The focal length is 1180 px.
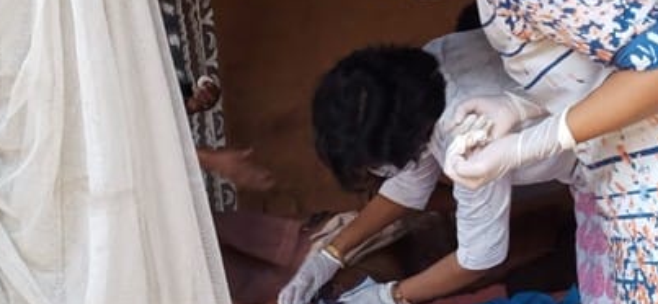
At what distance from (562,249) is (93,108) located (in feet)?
5.58

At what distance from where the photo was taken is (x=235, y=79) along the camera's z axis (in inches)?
172

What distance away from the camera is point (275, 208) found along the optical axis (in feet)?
14.5

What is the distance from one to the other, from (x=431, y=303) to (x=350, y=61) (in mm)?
621

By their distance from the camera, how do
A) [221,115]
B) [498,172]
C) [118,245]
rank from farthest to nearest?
[221,115], [498,172], [118,245]

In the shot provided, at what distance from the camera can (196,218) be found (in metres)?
1.66

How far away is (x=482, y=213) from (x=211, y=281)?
29.5 inches

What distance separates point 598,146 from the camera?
182 centimetres

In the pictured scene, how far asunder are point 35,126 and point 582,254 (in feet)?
3.74

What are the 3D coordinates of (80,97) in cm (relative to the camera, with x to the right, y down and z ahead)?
(-32, -7, 152)

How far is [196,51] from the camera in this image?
4.34m

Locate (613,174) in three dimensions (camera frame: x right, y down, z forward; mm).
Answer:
(439, 34, 1805)

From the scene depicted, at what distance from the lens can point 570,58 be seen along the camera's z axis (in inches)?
70.4

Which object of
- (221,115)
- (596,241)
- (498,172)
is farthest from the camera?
(221,115)

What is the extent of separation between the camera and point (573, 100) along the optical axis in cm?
185

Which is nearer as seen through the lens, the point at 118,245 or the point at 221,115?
the point at 118,245

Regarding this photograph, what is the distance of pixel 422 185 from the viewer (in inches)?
100

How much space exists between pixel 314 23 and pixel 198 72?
0.46 m

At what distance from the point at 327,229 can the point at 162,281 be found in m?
1.25

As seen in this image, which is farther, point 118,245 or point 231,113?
point 231,113

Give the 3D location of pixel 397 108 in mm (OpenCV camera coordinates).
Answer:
(126, -79, 2164)

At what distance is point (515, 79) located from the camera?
76.9 inches

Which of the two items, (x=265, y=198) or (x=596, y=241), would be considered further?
(x=265, y=198)
